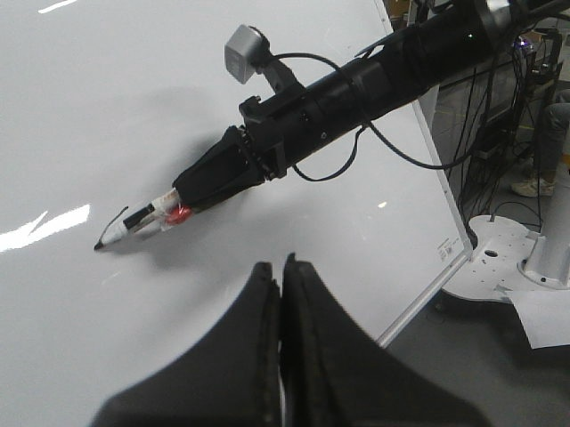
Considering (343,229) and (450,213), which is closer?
(343,229)

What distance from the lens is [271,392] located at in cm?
6.5

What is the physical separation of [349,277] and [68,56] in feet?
1.32

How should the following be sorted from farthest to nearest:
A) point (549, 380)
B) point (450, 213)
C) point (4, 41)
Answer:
point (549, 380)
point (450, 213)
point (4, 41)

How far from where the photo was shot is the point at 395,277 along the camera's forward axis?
634mm

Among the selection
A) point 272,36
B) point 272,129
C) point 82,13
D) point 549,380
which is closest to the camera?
point 272,129

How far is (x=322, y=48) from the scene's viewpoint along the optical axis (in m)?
0.63

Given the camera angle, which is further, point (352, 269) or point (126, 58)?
point (352, 269)

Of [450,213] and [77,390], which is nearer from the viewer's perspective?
[77,390]

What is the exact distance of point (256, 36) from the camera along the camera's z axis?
37.2 cm

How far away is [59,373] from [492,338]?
1804 millimetres

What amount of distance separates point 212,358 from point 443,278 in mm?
724

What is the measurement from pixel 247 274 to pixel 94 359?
6.55 inches

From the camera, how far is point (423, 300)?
677mm

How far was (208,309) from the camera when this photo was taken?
1.424ft

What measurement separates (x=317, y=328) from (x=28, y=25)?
0.40 metres

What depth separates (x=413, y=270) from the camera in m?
0.67

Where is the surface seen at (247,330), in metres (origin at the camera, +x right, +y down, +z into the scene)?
(-0.007, 0.026, 0.085)

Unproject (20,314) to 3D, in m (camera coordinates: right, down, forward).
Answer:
(-0.200, 0.091, 0.332)

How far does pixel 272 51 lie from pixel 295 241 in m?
0.25

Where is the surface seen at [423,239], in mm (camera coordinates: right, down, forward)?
(220, 74, 700)

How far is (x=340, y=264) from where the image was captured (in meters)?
0.56

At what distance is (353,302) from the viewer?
0.57 metres
